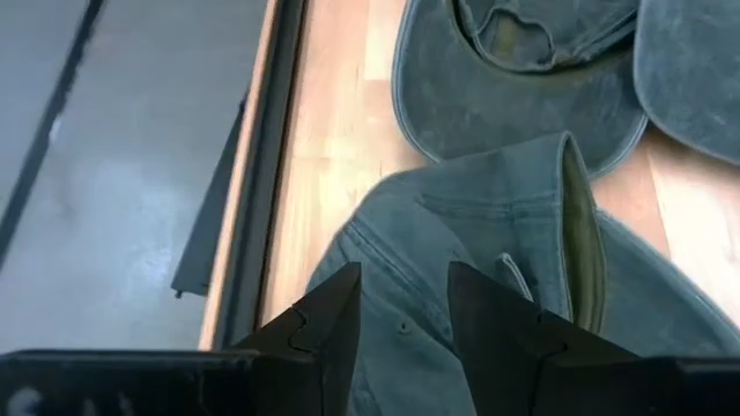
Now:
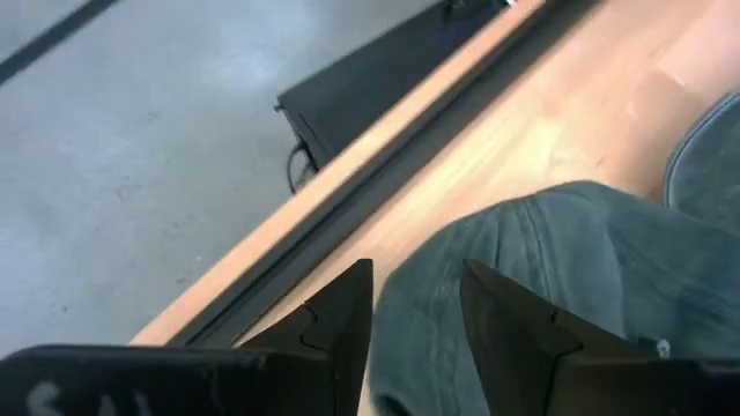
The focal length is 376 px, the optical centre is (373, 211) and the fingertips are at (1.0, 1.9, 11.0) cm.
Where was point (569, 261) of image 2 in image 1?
[402, 246]
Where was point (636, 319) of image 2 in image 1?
[485, 248]
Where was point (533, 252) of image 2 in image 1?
[374, 256]
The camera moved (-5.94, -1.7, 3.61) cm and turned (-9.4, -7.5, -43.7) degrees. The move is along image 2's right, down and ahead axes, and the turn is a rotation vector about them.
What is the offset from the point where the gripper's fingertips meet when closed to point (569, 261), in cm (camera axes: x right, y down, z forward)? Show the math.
Same point in image 1: (402, 246)
Lens distortion: small
Without the rotation = (402, 246) rotated by (9.4, 7.5, 43.7) degrees = (437, 218)
Disparity in x = 437 - 569 = -132 px
Pixels from centre = 437 - 373 = 64 px
Depth = (focal length × move right - pixels from centre × move ahead) / disparity = (376 × (-5.94) - 64 × 3.61) / (-132) = (-2233.44 - 231.04) / (-132) = -2464.48 / (-132) = 18.7 cm
Right of the camera = (x - centre x) × depth / focal length = (569 - 373) × 18.7 / 376 = 9.7 cm
Down from the camera = (y - centre y) × depth / focal length = (261 - 211) × 18.7 / 376 = 2.5 cm
Offset = (right, down, depth) - fingertips = (9.7, 2.5, 18.7) - (1.0, 1.9, 11.0) = (8.7, 0.6, 7.7) cm
Between the fingers? no
